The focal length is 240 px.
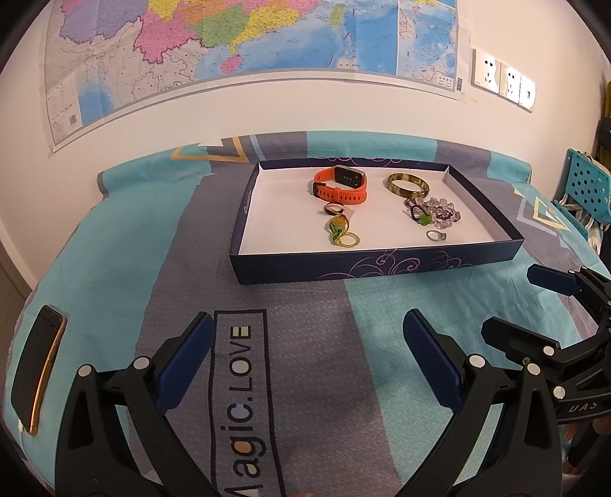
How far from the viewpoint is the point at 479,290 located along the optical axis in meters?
0.17

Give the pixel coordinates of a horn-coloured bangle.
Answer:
[408,184]

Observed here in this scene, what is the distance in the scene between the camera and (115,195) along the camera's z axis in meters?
0.33

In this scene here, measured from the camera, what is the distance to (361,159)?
12.06 inches

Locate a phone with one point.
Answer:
(38,367)

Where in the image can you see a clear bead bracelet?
(439,211)

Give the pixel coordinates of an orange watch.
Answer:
[341, 184]

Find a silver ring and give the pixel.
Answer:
(435, 235)

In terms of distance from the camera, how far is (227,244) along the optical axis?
8.62 inches

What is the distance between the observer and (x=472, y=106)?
0.33m

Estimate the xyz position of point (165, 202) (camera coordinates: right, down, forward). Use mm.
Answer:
(-204, -62, 290)

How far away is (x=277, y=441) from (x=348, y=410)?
0.04 meters

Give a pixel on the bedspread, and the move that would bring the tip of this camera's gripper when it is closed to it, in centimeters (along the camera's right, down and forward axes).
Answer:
(306, 382), offset (-0.1, 4.8, -0.5)

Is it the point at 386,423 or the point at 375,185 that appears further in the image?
the point at 375,185

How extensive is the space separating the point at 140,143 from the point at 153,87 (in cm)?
11.2

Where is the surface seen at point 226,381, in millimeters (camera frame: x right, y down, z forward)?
(-51, 85, 123)

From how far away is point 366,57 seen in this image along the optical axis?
11.25 inches

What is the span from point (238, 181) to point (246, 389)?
276 mm

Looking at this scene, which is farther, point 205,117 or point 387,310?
point 205,117

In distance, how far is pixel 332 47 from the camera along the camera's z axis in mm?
274

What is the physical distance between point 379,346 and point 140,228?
0.29 meters

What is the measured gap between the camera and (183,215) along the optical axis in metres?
0.26
